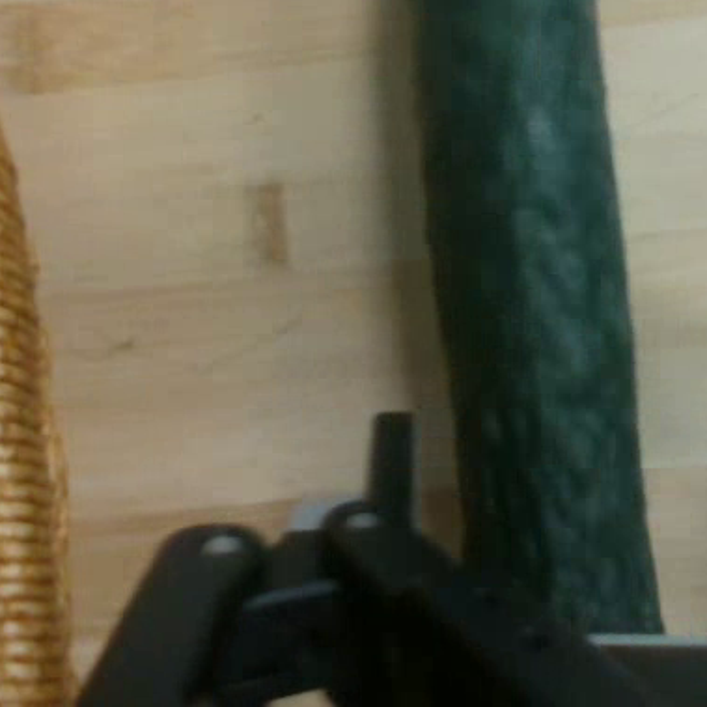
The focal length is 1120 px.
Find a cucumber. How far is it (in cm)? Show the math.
Pixel: (523, 217)
Edge pixels: (427, 232), (618, 214)
Size in pixels = √((618 - 427)² + (232 - 214)²) = 192 px
Real size ≈ 3.7 cm
Distance = focal length · real size / size in pixels = 1120 · 3.7 / 192 = 21.6 cm
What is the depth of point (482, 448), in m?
0.20
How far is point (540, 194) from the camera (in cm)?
20.8
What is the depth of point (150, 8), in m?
0.27
